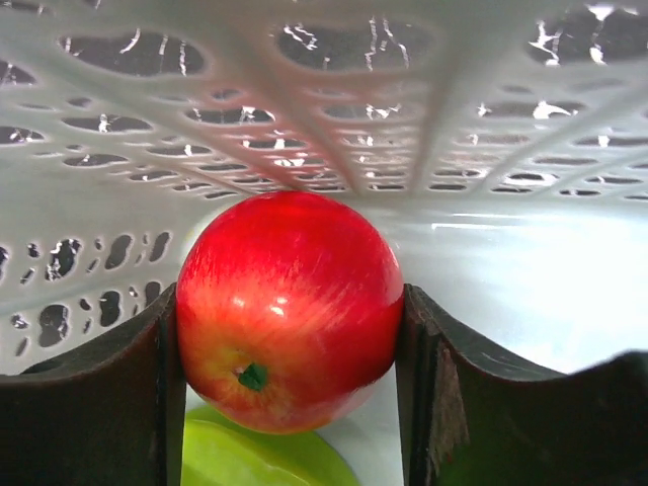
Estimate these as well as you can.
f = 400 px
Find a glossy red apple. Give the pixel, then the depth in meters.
(289, 304), 0.10 m
